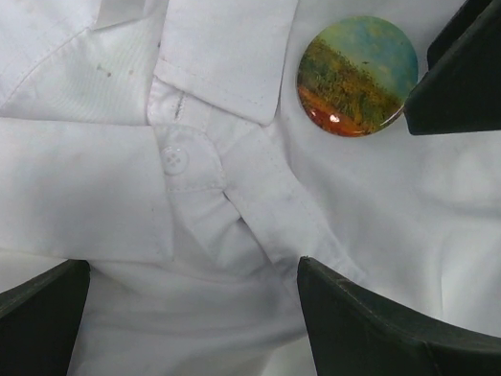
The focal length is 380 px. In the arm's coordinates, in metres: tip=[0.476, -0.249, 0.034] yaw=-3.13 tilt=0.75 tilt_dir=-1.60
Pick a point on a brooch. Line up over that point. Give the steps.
Brooch: at (357, 74)
Spot straight below the gripper: (191, 267)
Error right in the image: about 0.063 m
Error up in the image: about 0.073 m
Image right, in the arm's axes = (cos(yaw), sin(yaw)) = (cos(-3.13), sin(-3.13)) = (-1.000, -0.012)
Image up, in the arm's axes = (-sin(yaw), cos(yaw)) = (0.012, -1.000)
Move = error right * image right + error up * image up = 0.063 * (-1.000, -0.012) + 0.073 * (0.012, -1.000) = (-0.062, -0.074) m
Goal = tip + move = (0.476, -0.249) + (-0.062, -0.074) = (0.414, -0.323) m
Distance to move = sqrt((-0.062)^2 + (-0.074)^2) = 0.097 m
Lined up to begin with (within 0.02 m)? 0.097 >= 0.02, so no
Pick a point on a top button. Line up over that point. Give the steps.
Top button: at (174, 159)
Spot straight below the gripper: (191, 267)
Error right in the image: about -0.007 m
Error up in the image: about 0.042 m
Image right, in the arm's axes = (cos(yaw), sin(yaw)) = (cos(-3.13), sin(-3.13)) = (-1.000, -0.012)
Image up, in the arm's axes = (-sin(yaw), cos(yaw)) = (0.012, -1.000)
Move = error right * image right + error up * image up = -0.007 * (-1.000, -0.012) + 0.042 * (0.012, -1.000) = (0.008, -0.042) m
Goal = tip + move = (0.476, -0.249) + (0.008, -0.042) = (0.484, -0.291) m
Distance to move = sqrt(0.008^2 + (-0.042)^2) = 0.043 m
Lined up to begin with (within 0.02 m)? 0.043 >= 0.02, so no
